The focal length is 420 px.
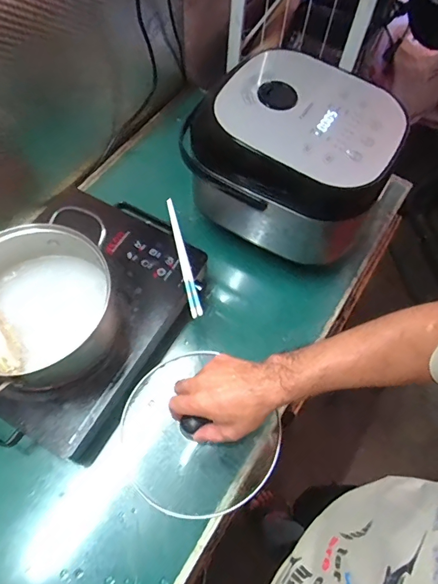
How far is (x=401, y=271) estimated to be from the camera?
1.967 meters

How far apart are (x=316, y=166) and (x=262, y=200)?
101 millimetres

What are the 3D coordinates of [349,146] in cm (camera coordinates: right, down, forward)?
(19.7, -22.0, 63.8)

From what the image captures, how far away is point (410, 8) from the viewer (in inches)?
45.77

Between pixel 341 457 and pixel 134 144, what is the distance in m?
1.063

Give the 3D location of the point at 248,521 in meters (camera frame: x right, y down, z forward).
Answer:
(0.093, 0.714, 1.312)

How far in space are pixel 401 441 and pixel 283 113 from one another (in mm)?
984

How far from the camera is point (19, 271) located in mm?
663

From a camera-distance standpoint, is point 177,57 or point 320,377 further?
point 177,57

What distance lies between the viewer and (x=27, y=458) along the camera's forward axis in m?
0.650

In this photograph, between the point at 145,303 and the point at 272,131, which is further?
the point at 145,303

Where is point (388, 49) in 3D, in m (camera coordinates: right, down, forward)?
(0.567, -0.811, 1.406)

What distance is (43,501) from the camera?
61.5 cm

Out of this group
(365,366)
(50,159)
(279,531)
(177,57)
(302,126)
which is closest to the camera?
(365,366)

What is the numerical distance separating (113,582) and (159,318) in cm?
37.4

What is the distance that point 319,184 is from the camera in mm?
597

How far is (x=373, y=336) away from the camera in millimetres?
446

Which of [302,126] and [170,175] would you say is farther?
[170,175]

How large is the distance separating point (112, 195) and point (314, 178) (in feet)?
1.913

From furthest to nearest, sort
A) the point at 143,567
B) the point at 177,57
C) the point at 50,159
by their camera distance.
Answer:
the point at 177,57 > the point at 50,159 > the point at 143,567

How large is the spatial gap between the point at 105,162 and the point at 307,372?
0.720 metres

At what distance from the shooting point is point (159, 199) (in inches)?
42.92

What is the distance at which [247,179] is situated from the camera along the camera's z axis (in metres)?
0.648
